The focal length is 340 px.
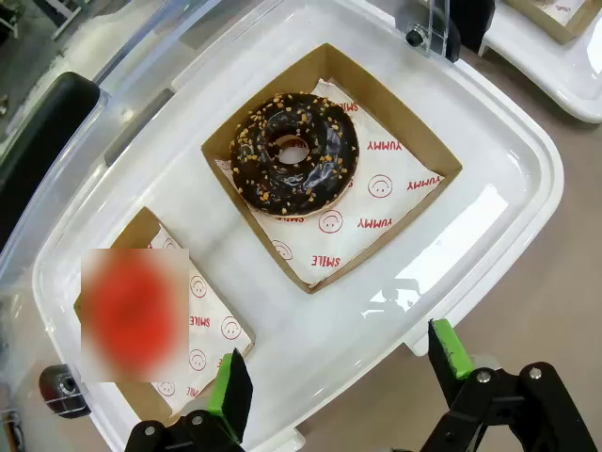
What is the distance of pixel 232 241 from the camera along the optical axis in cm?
25.9

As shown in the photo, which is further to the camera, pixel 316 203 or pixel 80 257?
pixel 80 257

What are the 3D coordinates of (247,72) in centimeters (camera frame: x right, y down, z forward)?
(-4.7, -14.1, 27.9)

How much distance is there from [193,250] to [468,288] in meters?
0.21

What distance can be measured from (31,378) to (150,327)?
0.26 meters

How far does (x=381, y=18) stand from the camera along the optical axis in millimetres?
239

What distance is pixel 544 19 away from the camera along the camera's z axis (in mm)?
203

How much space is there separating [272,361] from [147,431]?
6.39 inches

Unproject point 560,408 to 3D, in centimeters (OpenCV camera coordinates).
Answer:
(6.9, 4.7, 6.2)

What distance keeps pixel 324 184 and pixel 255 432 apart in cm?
19.0

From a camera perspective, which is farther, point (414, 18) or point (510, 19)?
point (510, 19)

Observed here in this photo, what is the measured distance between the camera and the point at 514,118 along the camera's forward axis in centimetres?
20.6

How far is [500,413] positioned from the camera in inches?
3.18

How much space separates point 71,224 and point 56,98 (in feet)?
0.97

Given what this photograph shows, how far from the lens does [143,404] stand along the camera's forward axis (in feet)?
0.79

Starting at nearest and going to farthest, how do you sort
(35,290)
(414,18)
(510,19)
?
(414,18), (510,19), (35,290)

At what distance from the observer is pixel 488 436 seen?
20.4cm

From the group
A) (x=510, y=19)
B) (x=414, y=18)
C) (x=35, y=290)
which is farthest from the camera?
(x=35, y=290)

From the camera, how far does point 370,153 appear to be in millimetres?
237

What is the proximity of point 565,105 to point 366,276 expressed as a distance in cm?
21.1

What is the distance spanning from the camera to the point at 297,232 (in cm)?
23.8

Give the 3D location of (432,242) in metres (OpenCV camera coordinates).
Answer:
(0.091, 0.008, 0.224)
